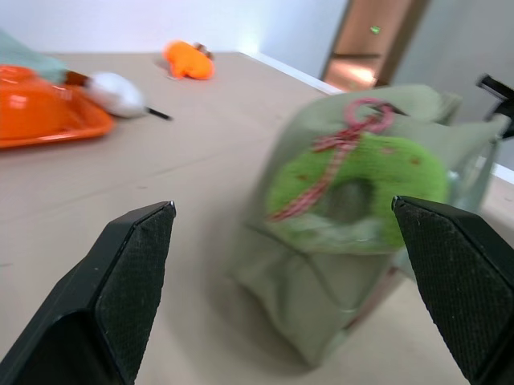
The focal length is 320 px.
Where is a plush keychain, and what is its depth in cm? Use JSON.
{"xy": [188, 60], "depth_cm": 57.2}
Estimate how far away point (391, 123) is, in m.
0.164
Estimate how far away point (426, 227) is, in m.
0.085
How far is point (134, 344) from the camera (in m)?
0.069
